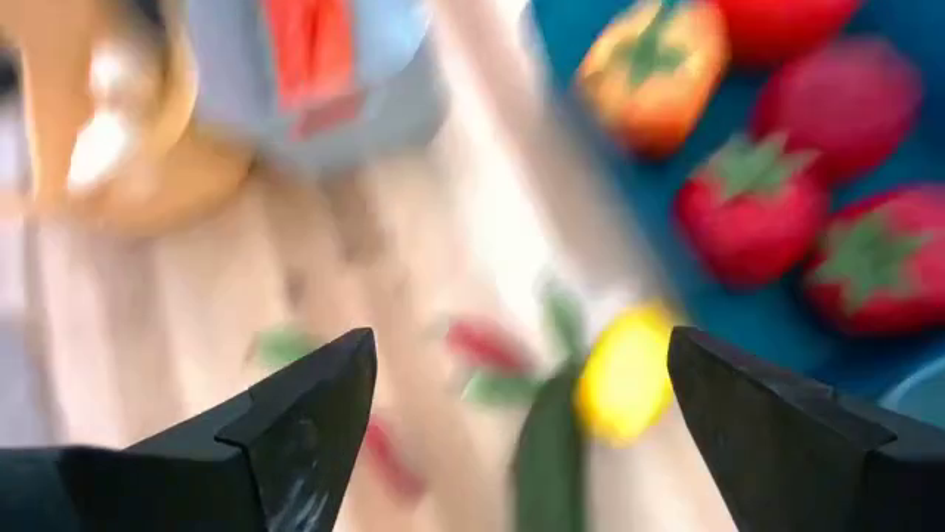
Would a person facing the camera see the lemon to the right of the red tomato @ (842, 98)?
yes
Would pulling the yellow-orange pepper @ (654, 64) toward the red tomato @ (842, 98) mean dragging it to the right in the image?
yes
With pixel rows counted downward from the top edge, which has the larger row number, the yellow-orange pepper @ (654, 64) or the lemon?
the lemon
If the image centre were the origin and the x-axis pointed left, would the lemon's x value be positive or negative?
negative
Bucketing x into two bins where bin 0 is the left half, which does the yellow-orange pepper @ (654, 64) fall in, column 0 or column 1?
column 1
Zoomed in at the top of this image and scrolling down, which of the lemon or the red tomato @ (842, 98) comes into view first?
the red tomato
